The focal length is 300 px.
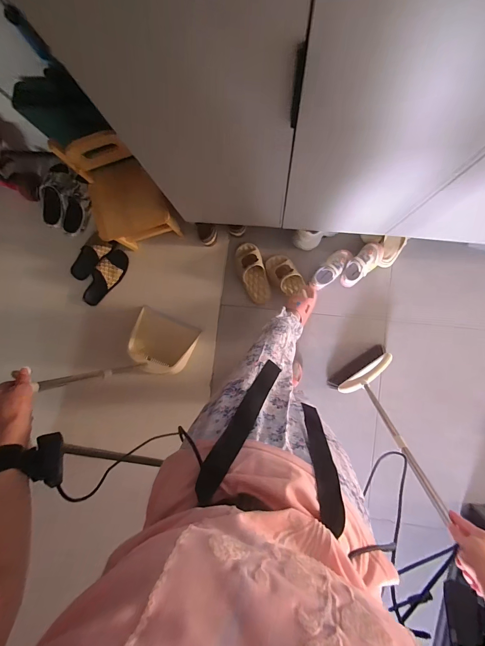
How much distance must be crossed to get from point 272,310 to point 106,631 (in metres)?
1.09

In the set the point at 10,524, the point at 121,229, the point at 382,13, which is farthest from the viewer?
the point at 121,229

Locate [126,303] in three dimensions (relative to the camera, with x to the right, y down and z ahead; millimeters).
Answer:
(-512, -85, 1318)

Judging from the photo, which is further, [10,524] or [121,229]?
[121,229]

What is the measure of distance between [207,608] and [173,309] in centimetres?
116.7

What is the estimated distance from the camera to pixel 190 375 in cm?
125.7

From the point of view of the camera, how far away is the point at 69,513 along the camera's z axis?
46.3 centimetres

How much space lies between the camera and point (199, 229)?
120.6cm

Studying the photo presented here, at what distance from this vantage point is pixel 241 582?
0.610ft

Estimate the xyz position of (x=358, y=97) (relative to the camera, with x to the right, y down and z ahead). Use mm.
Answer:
(267, -523, 692)

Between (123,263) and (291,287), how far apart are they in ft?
2.33

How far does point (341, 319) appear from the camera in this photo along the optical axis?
122.4 centimetres

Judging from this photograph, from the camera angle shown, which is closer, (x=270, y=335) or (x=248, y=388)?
(x=248, y=388)

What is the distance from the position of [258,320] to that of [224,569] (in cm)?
105.8

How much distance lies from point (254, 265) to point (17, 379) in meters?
0.87

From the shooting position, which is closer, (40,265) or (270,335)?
(270,335)

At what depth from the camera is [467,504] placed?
45.18 inches

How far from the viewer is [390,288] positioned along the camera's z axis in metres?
1.20

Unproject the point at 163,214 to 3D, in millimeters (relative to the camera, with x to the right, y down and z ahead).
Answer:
(-276, -381, 1047)

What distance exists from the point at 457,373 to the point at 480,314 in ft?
0.83

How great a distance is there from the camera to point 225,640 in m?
0.16

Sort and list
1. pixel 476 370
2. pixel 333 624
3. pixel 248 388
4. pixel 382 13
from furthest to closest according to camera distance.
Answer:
pixel 476 370 > pixel 382 13 > pixel 248 388 > pixel 333 624

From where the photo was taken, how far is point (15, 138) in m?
1.18
